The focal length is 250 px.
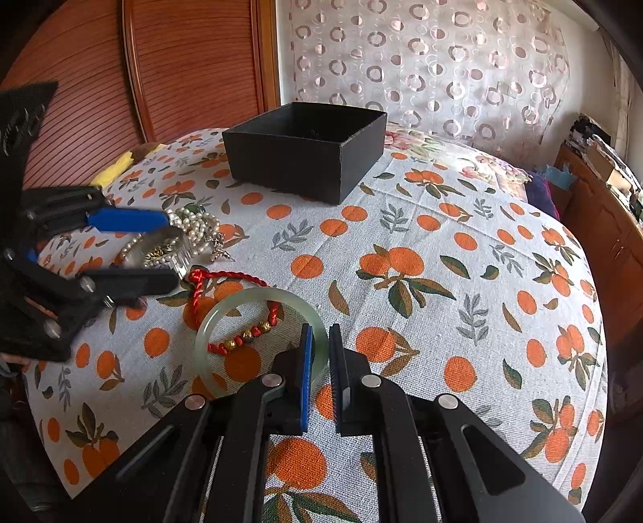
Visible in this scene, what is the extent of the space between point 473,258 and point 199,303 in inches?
7.84

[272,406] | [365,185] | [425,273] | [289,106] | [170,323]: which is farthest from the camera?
[289,106]

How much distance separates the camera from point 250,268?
163 mm

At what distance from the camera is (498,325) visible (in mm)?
128

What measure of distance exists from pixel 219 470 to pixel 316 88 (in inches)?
93.72

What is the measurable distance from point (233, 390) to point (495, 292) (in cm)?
17.8

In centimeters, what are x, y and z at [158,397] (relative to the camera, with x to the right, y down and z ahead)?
(-9.1, 7.1, 10.4)

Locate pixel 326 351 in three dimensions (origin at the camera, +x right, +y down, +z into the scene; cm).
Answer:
(0.3, 4.1, 12.2)

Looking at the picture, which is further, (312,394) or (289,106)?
(289,106)

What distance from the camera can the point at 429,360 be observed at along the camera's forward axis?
119 mm

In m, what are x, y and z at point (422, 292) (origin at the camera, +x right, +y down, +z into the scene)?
(0.064, 0.013, 0.147)

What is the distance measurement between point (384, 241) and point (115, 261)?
238 mm

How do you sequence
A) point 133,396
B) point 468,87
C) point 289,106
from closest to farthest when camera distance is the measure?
point 133,396 < point 289,106 < point 468,87

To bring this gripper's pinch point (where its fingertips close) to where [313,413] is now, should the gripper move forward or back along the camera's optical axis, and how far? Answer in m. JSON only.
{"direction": "back", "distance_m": 0.025}

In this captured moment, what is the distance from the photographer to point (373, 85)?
5.048 ft

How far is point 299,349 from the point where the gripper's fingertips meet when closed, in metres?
0.033

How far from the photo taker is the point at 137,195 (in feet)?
0.811

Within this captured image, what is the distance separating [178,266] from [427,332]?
0.468ft

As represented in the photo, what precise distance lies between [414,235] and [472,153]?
1.161m

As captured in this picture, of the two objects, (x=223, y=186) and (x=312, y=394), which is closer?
(x=312, y=394)

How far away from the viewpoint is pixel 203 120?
33.96 inches

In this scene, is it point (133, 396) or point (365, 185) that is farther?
point (365, 185)

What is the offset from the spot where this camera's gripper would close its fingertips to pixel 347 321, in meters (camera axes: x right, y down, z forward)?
(0.014, -0.009, 0.007)

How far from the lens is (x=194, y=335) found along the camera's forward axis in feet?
0.428

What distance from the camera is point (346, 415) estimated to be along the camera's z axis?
0.226 feet

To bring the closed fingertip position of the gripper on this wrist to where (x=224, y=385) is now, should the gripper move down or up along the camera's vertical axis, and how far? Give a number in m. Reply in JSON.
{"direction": "down", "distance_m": 0.022}

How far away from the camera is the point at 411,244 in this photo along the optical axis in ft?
0.570
